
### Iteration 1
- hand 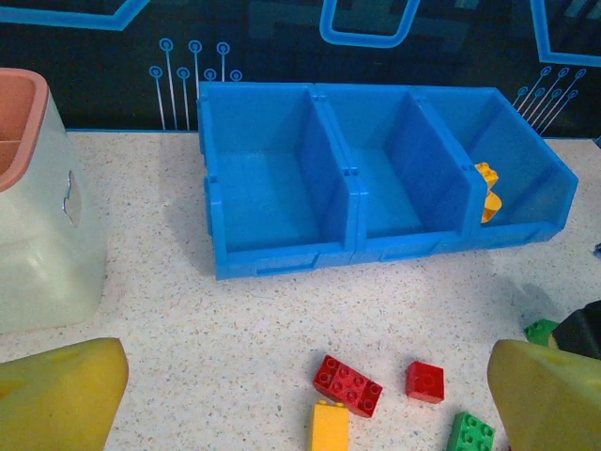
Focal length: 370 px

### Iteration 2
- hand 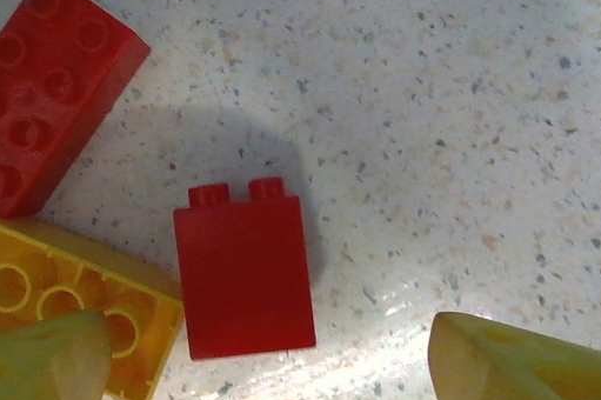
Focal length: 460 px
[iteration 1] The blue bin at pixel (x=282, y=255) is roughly 15 centimetres across.
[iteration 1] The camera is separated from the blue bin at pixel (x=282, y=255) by 38 centimetres.
